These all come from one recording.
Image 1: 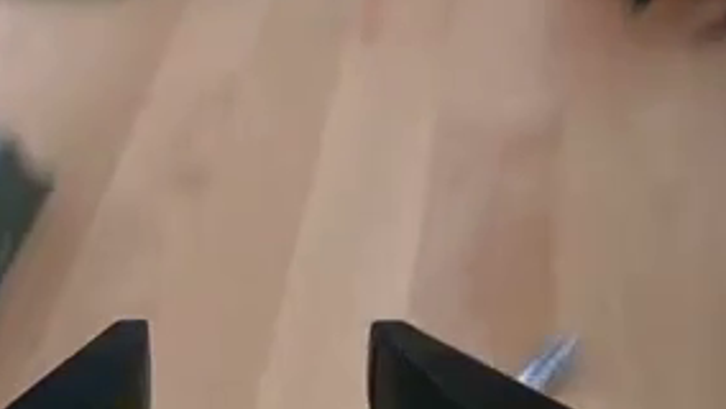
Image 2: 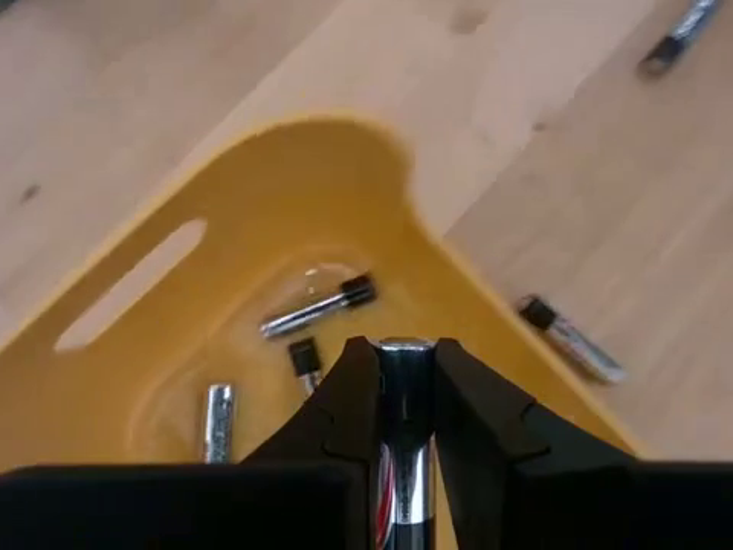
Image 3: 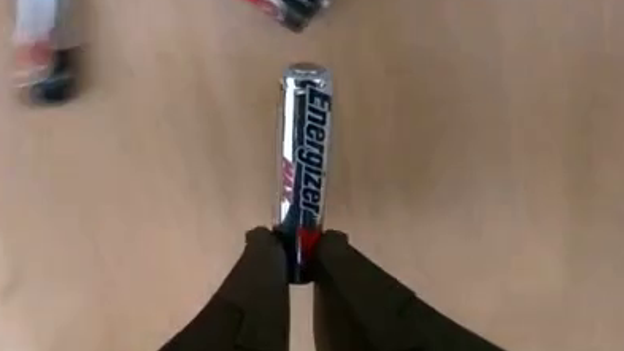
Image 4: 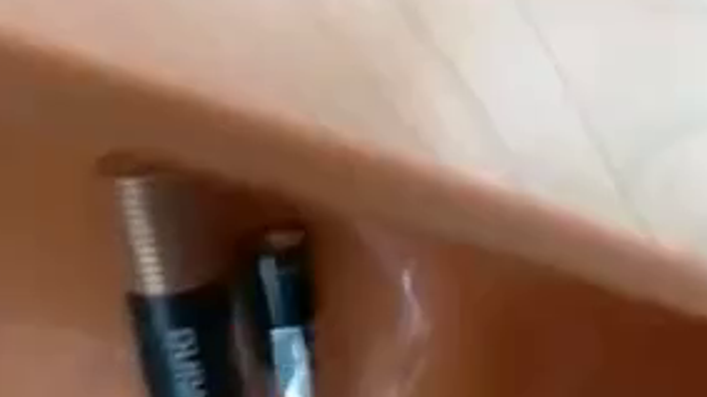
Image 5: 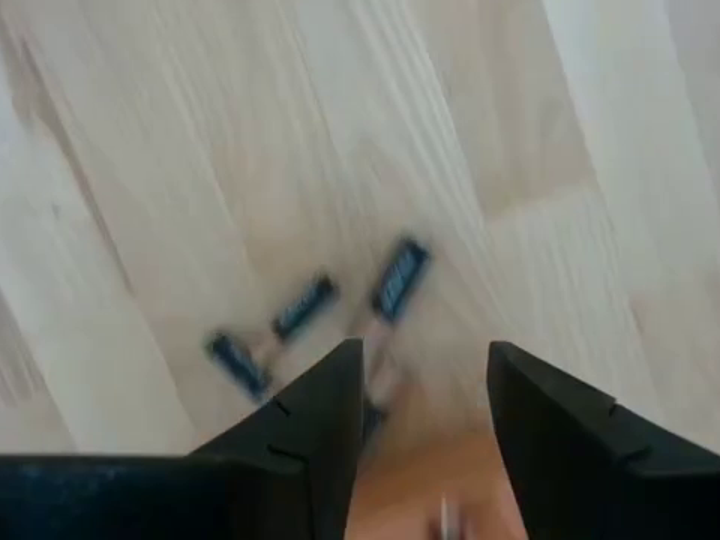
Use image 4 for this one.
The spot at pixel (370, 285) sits 13.7 cm from the camera.
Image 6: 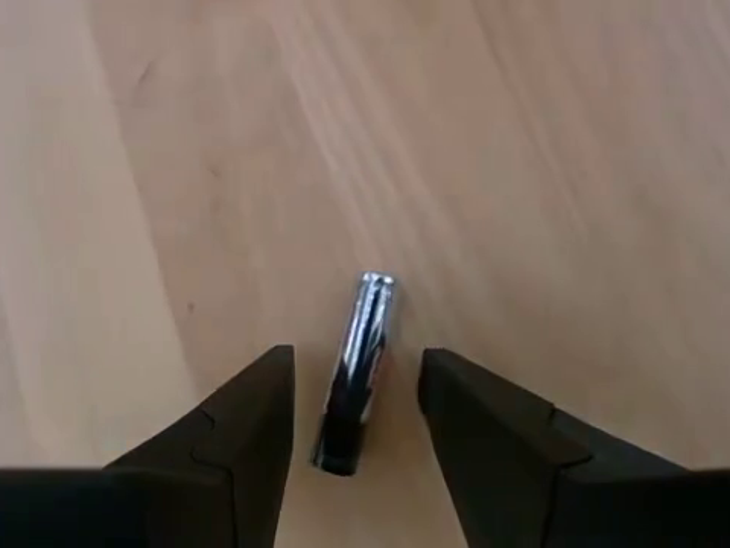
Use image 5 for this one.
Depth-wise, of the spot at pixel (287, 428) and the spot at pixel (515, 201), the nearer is the spot at pixel (287, 428).
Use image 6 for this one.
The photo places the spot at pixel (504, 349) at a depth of 9.6 cm.
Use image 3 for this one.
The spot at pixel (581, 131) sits 11.2 cm from the camera.
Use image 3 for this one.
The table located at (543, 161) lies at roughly 11.5 cm from the camera.
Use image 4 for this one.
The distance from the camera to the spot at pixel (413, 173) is 12.4 cm.
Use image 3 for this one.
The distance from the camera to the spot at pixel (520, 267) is 12.4 cm.
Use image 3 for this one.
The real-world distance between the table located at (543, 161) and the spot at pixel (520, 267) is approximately 2.6 cm.
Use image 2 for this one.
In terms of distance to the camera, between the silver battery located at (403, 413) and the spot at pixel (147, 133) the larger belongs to the spot at pixel (147, 133).
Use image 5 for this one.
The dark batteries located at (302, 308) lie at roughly 18.9 cm from the camera.
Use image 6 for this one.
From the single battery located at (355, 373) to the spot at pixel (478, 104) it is 6.0 cm.
